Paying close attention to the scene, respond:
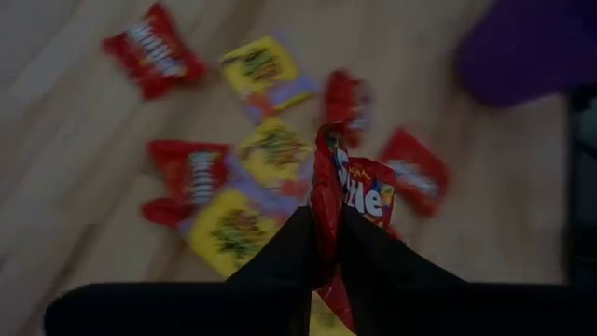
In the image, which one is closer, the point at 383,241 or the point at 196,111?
the point at 383,241

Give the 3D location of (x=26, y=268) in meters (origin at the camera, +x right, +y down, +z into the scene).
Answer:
(-0.196, 0.070, 0.214)

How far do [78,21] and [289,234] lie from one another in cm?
31.4

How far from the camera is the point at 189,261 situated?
245 millimetres

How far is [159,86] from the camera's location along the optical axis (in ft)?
0.89

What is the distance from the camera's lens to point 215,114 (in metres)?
0.28

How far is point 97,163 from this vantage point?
0.804 ft

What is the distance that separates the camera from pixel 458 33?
41.6 centimetres

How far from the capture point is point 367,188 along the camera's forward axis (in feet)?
0.43

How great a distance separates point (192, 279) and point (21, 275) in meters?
0.12

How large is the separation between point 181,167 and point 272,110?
0.10 metres

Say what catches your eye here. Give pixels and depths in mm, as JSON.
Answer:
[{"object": "red candy packet", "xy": [359, 190], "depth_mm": 127}]

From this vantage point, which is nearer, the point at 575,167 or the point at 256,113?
the point at 256,113

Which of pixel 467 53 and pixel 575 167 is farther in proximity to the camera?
pixel 575 167

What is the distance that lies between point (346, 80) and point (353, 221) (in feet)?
0.81

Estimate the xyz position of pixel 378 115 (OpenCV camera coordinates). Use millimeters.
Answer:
(87, -62, 339)

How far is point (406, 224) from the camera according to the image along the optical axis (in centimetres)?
31.2

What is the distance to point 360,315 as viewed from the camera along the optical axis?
0.08 metres
